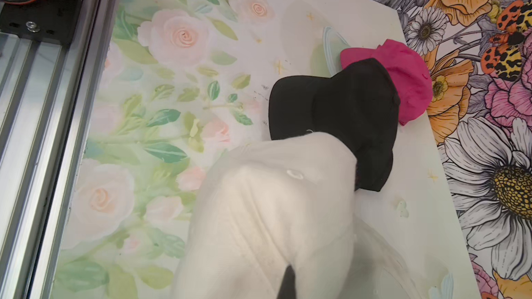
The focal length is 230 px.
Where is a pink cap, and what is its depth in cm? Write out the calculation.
Position in the image: (403, 62)
Endpoints: (367, 48), (427, 106)
Span in pixels = sqrt((427 - 367)^2 + (106 - 48)^2) = 83 px
Actual span: about 19.1 cm
Depth = focal length * actual span / span in pixels = 230 * 19.1 / 83 = 52.9 cm
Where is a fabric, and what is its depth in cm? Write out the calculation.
Position in the image: (348, 105)
Endpoints: (269, 110), (397, 128)
Span in pixels = sqrt((397 - 269)^2 + (128 - 110)^2) = 129 px
Actual span: about 20.8 cm
Depth = focal length * actual span / span in pixels = 230 * 20.8 / 129 = 37.1 cm
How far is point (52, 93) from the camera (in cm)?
29.9
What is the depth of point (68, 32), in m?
0.321
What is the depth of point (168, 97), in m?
0.356
